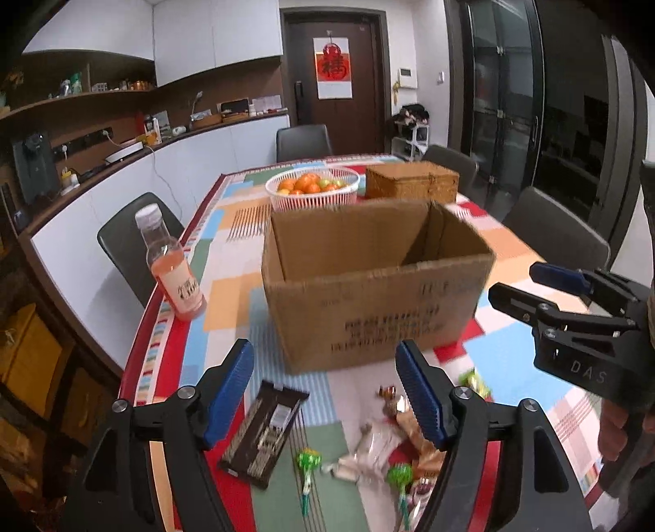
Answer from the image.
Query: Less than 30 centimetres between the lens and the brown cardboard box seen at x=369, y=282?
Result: Yes.
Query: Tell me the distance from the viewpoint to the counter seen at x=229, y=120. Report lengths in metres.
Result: It's about 1.618 metres away.
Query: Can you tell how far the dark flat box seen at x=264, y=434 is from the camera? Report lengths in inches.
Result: The dark flat box seen at x=264, y=434 sits about 8.9 inches away.
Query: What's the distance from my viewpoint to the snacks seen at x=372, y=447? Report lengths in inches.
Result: 7.8 inches from the camera.
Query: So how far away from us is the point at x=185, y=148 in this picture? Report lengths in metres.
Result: 1.586 metres or so.
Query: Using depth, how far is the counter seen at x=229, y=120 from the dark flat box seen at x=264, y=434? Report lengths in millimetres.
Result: I get 2113 millimetres.
